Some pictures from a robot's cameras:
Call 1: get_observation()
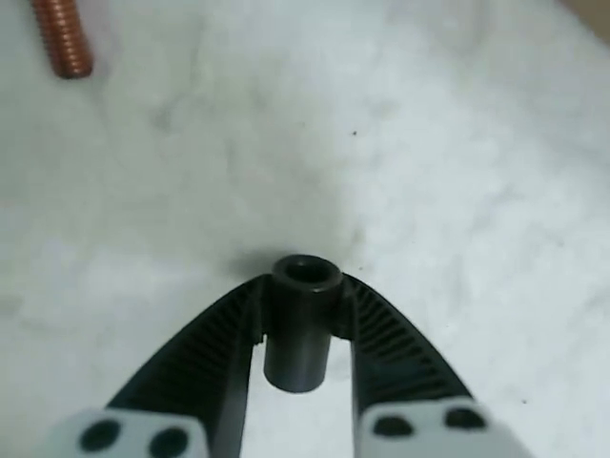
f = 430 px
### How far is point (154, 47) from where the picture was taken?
11.3 centimeters.

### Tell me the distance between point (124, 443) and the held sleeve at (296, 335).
5.7 centimeters.

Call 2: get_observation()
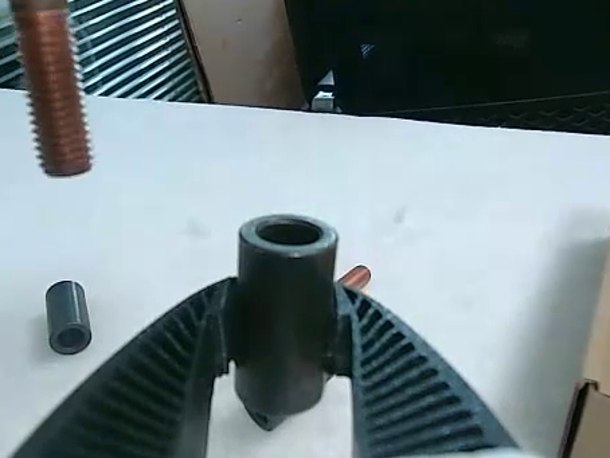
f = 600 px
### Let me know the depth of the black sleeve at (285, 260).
12.1 centimeters.

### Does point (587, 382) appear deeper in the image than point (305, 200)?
No.

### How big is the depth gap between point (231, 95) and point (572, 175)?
103.2 centimeters.

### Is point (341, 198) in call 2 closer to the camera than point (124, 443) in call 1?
No.

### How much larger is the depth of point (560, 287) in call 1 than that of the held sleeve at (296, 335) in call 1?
2.1 centimeters.

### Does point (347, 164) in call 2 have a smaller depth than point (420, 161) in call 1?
No.

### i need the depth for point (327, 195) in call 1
12.8 centimeters.

